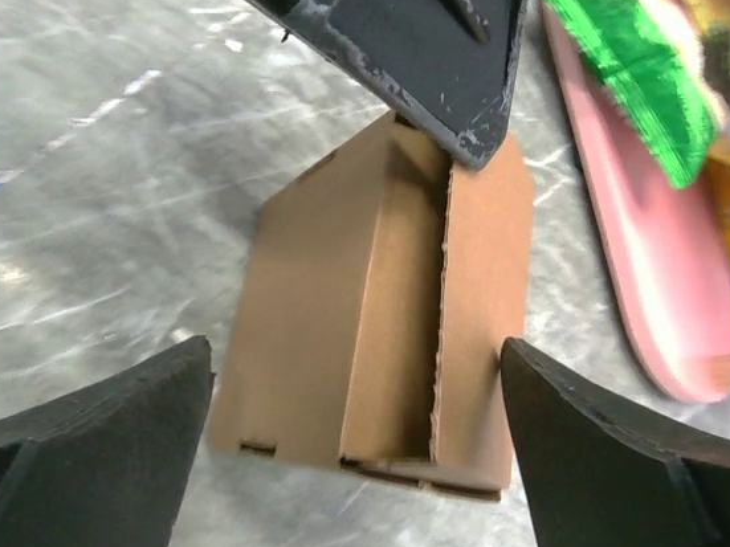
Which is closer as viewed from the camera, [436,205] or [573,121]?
[436,205]

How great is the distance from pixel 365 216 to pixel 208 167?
4.29 inches

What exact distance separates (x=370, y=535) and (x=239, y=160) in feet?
0.604

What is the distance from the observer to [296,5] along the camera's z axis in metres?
0.082

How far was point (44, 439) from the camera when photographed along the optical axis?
0.077 meters

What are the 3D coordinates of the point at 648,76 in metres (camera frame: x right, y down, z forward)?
(0.192, -0.134, 0.350)

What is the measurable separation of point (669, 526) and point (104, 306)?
192 millimetres

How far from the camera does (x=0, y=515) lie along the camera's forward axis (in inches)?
2.64

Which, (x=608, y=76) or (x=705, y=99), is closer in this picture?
(x=705, y=99)

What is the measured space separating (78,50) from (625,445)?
235 mm

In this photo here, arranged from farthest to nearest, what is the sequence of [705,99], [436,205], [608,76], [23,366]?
[608,76] > [705,99] > [23,366] > [436,205]

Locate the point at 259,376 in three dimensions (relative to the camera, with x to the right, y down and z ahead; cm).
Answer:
(-3.7, 3.6, 18.1)

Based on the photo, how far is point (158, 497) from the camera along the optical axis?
0.373ft

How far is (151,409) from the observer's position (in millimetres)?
111

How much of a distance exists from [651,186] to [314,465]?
0.389 meters

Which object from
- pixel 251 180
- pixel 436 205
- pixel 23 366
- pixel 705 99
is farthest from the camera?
pixel 705 99

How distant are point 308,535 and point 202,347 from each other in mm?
124

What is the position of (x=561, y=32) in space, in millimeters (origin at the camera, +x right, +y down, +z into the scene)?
(149, -183, 396)

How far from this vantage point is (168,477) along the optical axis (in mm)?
119

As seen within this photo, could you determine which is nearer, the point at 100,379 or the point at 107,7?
the point at 100,379

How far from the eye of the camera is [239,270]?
0.230 meters

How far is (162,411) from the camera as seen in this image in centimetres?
11.6

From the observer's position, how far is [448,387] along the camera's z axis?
0.414 feet
